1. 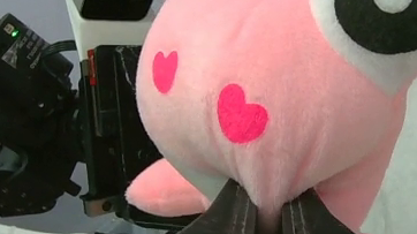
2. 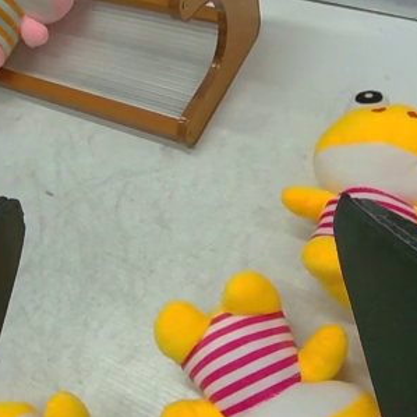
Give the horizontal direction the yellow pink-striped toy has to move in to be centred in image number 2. left
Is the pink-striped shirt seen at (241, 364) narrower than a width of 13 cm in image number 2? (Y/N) Y
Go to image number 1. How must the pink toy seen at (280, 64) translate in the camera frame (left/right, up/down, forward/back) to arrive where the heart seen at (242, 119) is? 0.9 cm left, 1.4 cm down, 0.0 cm back
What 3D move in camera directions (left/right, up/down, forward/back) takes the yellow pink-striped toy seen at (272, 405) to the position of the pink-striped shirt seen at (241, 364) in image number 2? 1.7 cm left, 1.7 cm up, 2.0 cm forward
